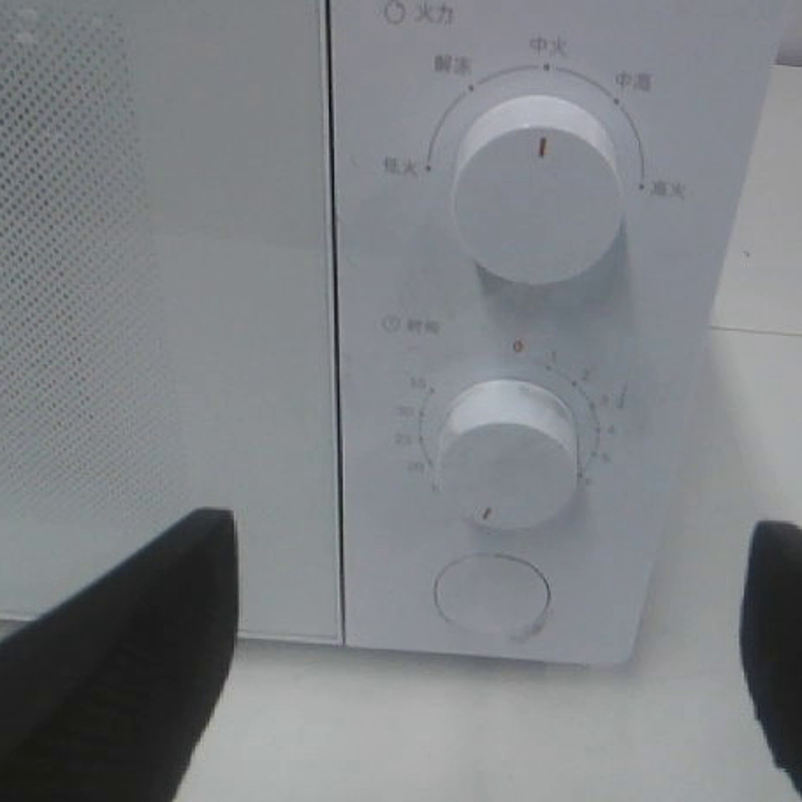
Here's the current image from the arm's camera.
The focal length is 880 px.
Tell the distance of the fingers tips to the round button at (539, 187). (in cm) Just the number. 9.1
